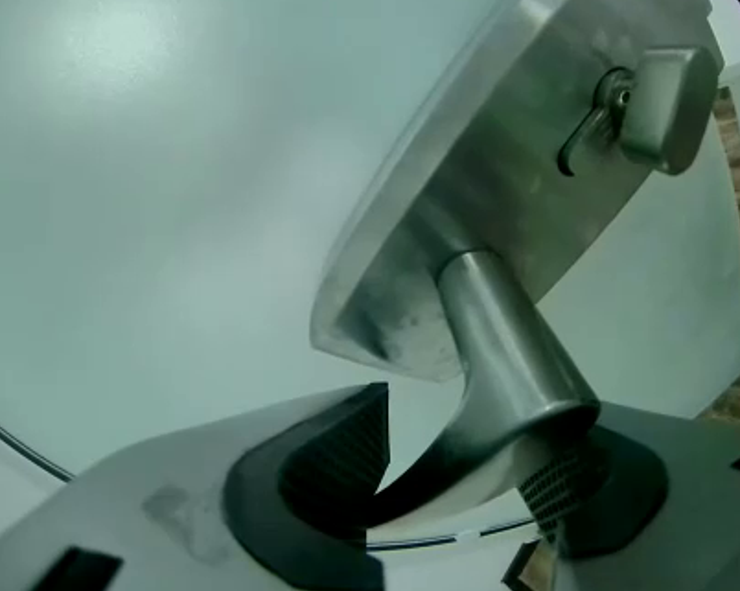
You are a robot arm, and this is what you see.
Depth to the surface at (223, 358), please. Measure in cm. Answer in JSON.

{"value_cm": 50.8}

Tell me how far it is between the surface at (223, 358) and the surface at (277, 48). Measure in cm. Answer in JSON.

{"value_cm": 60.3}

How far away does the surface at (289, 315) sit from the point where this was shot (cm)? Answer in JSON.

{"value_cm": 53.7}

